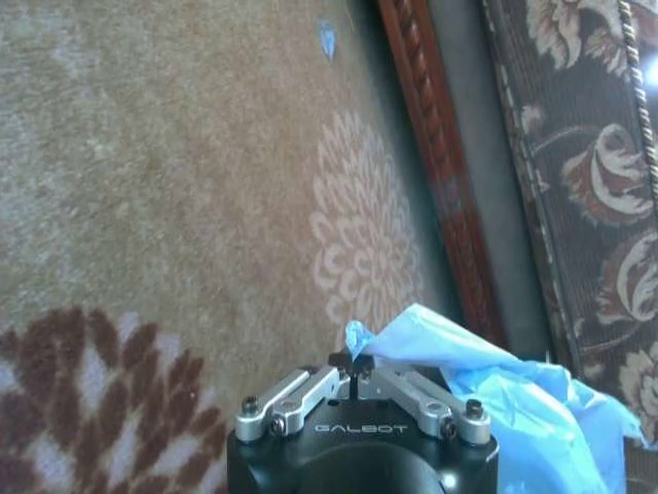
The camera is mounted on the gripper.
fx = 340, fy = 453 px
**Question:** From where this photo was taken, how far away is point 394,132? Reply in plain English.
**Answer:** Around 81.6 cm.

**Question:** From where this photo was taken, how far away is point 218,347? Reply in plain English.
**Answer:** Around 32.1 cm.

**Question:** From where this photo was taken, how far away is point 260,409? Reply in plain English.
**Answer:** Around 13.3 cm.

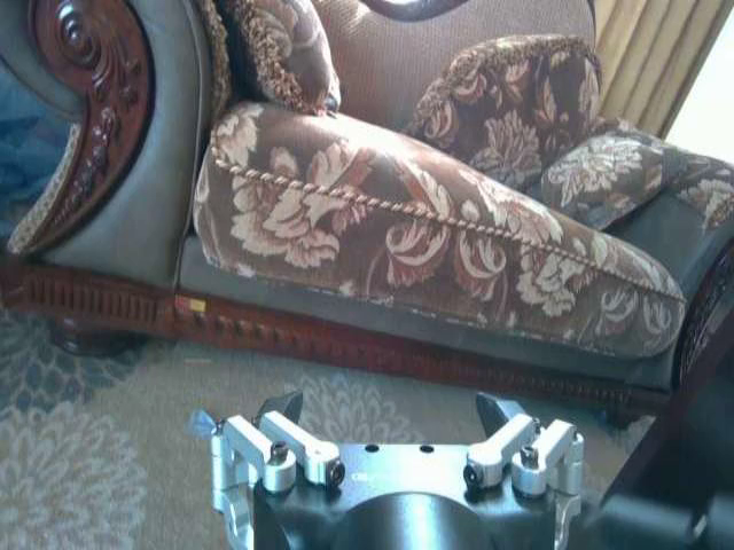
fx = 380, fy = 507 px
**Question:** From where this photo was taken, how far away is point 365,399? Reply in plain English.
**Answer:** Around 98.0 cm.

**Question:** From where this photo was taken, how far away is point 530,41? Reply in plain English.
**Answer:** Around 141.4 cm.

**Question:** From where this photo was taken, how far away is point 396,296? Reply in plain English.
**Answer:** Around 76.1 cm.

